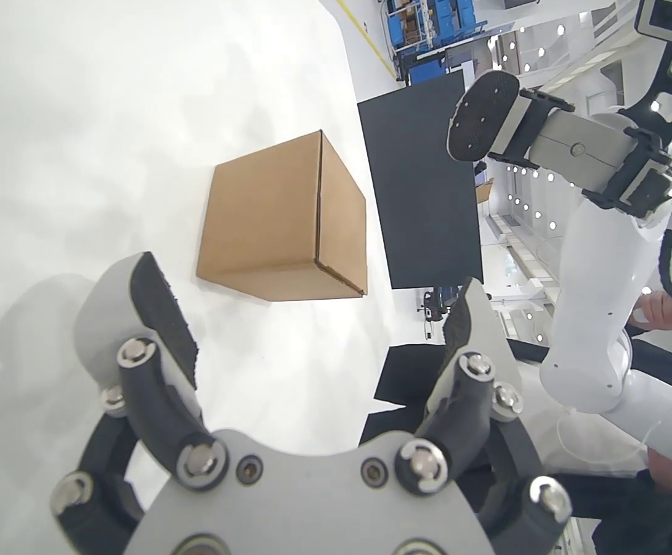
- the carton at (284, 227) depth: 159 mm.
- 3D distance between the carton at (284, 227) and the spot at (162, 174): 80 mm.
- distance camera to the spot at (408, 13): 5164 mm.
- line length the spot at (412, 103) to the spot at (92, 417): 1152 mm.
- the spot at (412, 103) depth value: 991 mm.
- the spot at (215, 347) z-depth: 188 mm.
